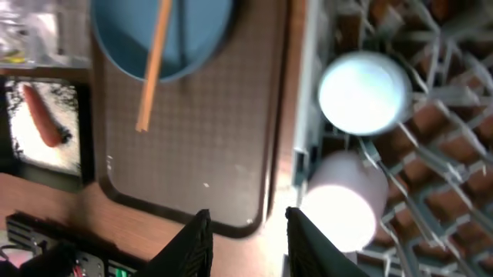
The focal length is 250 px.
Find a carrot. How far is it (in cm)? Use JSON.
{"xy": [42, 115], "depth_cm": 44.1}
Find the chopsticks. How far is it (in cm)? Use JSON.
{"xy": [155, 65], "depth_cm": 29.5}
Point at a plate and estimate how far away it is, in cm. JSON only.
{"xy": [186, 31], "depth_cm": 32.8}
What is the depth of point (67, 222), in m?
0.495
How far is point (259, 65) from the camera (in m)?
0.302
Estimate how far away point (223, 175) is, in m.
0.344
